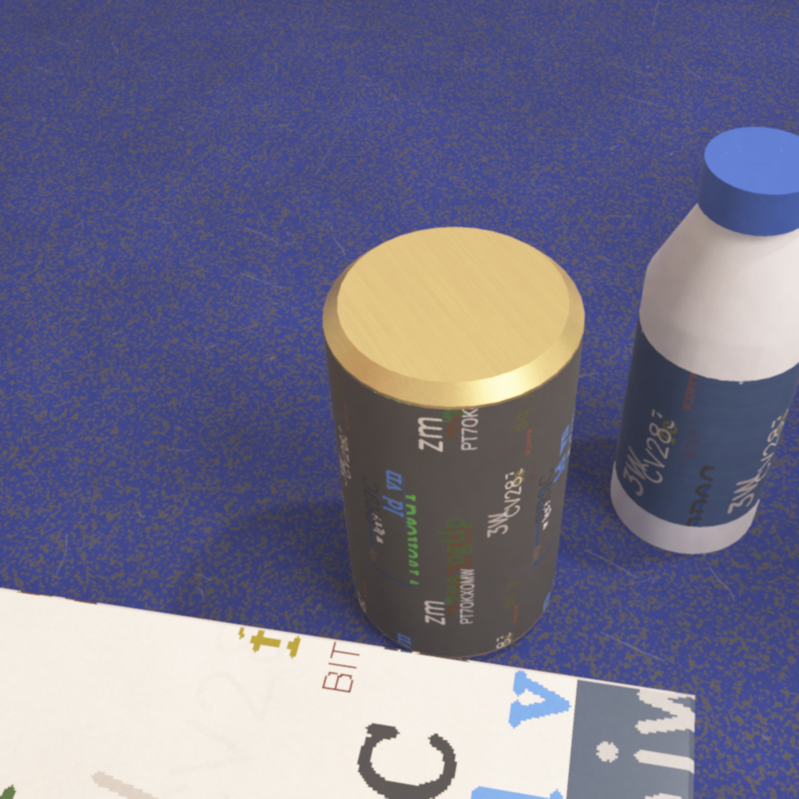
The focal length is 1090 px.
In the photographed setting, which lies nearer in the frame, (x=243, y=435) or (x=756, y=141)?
(x=756, y=141)

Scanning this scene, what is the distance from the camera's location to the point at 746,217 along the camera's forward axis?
277 millimetres

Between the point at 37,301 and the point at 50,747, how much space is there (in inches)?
13.47

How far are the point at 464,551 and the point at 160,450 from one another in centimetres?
15.4

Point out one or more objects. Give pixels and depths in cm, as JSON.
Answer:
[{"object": "bottle", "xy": [714, 351], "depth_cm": 29.9}]

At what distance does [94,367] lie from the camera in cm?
43.6

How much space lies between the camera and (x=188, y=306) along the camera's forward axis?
0.460m

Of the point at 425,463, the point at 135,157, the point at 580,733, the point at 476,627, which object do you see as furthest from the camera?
the point at 135,157

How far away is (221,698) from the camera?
0.157 metres

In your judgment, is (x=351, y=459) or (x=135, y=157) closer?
(x=351, y=459)

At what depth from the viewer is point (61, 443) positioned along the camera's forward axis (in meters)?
0.409

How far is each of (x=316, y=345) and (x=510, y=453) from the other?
0.184 m

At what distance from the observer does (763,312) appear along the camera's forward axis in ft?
0.955

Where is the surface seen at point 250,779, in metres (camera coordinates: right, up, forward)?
(-0.020, -0.051, 0.148)

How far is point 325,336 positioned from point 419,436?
0.035 m

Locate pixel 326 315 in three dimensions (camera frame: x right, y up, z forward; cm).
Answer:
(-1.8, 2.1, 27.6)

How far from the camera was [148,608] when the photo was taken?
358 millimetres

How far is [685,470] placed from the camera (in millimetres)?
336
